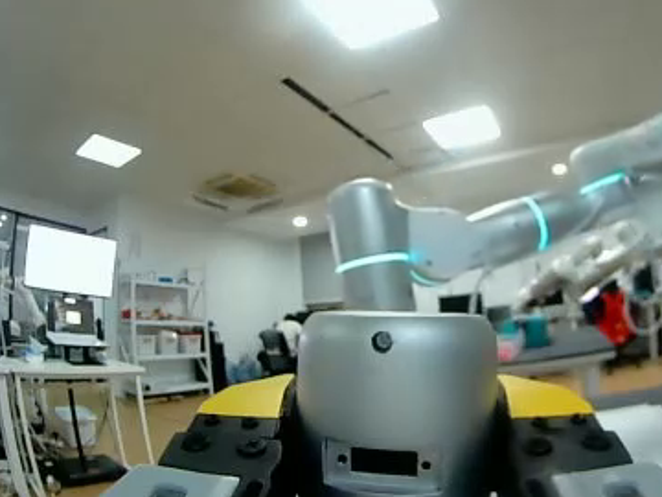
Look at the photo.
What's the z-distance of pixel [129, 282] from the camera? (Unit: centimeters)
Close to 439.6cm.

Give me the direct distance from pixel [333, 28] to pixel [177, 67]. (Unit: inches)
The distance is about 44.8in.

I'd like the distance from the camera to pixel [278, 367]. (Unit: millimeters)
It's about 5032mm away.

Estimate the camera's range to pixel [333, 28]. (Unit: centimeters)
Its depth is about 197.2cm.

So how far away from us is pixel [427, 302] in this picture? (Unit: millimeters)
Around 4807mm.

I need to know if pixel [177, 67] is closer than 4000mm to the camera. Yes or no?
yes

